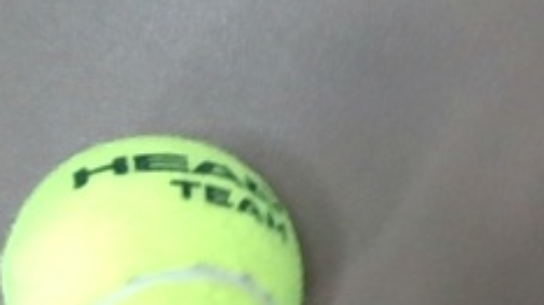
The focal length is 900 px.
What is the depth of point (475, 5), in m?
0.23
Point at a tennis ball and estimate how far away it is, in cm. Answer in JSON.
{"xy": [152, 266], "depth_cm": 18.1}
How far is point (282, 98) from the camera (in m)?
0.23
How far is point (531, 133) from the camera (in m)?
0.24
